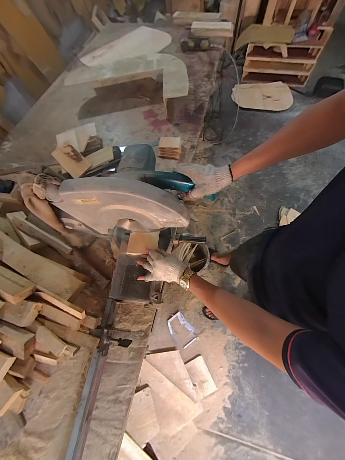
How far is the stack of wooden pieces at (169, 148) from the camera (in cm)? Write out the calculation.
Edges: (158, 147), (181, 147)
Physical span ≈ 11.8 cm
Span in the image = 181 − 158 = 23 px
Focal length ≈ 170 px
Distance from the camera = focal length × physical span / span in the image = 170 × 11.8 / 23 = 87.2 cm
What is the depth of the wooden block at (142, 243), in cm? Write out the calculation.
Edges: (127, 243), (158, 243)
Physical span ≈ 10.9 cm
Span in the image = 158 − 127 = 31 px
Distance from the camera = focal length × physical span / span in the image = 170 × 10.9 / 31 = 59.8 cm
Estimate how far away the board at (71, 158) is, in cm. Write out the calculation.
Edges: (57, 146), (84, 173)
Physical span ≈ 19.2 cm
Span in the image = √((84 − 57)² + (173 − 146)²) = 38 px
Distance from the camera = focal length × physical span / span in the image = 170 × 19.2 / 38 = 85.9 cm
